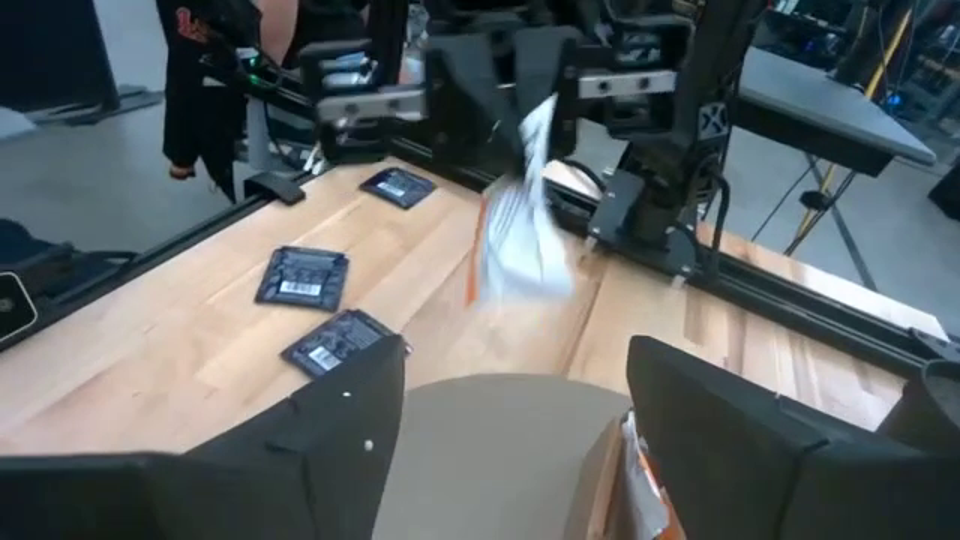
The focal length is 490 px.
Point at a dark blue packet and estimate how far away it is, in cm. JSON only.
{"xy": [305, 276], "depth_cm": 41.7}
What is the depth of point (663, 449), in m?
0.091
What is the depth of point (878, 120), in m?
0.850
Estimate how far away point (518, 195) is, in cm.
17.1
